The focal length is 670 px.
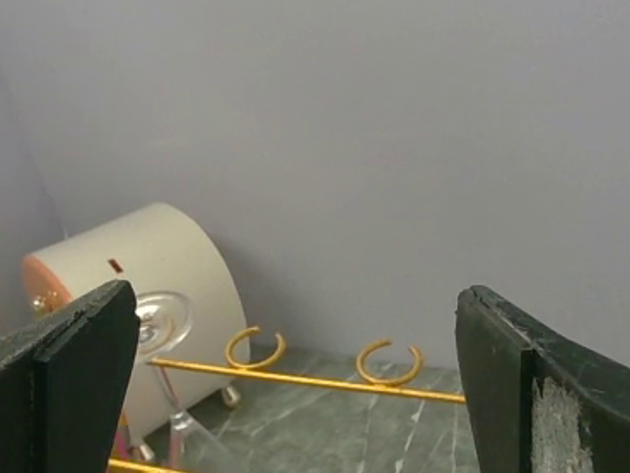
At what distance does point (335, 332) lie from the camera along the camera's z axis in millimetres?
893

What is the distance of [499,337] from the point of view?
0.383 ft

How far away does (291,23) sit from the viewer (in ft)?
2.291

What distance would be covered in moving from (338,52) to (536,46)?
19.9 centimetres

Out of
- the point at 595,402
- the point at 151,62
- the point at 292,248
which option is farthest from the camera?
the point at 292,248

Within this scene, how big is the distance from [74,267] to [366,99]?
354 millimetres

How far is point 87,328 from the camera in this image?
0.118 m

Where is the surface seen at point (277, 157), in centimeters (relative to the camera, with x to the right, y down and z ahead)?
(-4.4, -9.3, 79.0)

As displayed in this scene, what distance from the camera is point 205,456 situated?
0.782 m

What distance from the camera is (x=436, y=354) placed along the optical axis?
2.778 ft

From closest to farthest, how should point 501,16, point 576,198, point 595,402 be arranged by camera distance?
1. point 595,402
2. point 501,16
3. point 576,198

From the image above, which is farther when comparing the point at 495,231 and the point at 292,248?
the point at 292,248

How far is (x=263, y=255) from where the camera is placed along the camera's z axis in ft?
2.866

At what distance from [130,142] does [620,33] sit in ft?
1.912

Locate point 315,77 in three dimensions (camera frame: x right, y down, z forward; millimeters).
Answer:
(0, -171, 719)

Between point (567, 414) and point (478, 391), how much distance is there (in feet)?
0.147

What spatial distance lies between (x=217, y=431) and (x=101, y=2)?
0.525 metres

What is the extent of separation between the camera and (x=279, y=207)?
0.827 m

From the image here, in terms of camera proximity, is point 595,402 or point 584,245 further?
point 584,245

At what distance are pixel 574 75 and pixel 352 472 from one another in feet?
1.517

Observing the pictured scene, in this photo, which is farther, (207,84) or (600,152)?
(207,84)

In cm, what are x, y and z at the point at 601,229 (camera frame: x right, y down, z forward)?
(29.4, -0.7, 68.2)

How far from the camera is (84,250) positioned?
2.403 ft
